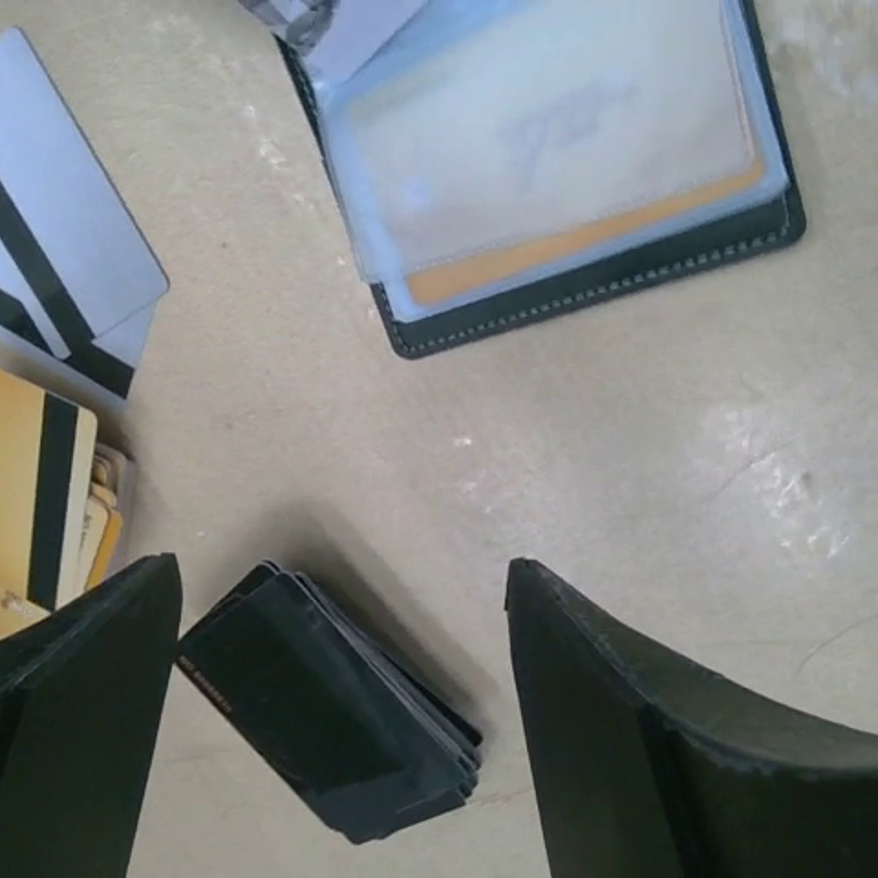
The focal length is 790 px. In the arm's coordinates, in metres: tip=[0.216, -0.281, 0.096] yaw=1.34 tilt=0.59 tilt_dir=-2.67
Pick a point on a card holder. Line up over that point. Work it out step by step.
Card holder: pixel (760, 229)
Spot straight below the gripper: (472, 424)
Gap right in the picture ≈ 0.064 m
Gap up in the picture ≈ 0.058 m
Picture right, in the arm's axes = (cos(yaw), sin(yaw)) = (cos(1.34), sin(1.34)) = (0.229, 0.973)
Picture up, in the arm's axes = (-sin(yaw), cos(yaw)) = (-0.973, 0.229)
Move = gap right × picture right + gap up × picture up = 0.064 × (0.229, 0.973) + 0.058 × (-0.973, 0.229) = (-0.042, 0.076) m
New position = tip + move = (0.216, -0.281) + (-0.042, 0.076) = (0.174, -0.205) m
Distance to move = √((-0.042)² + 0.076²) = 0.087 m
Already lined up (within 0.02 m)? 0.087 ≥ 0.02, so no
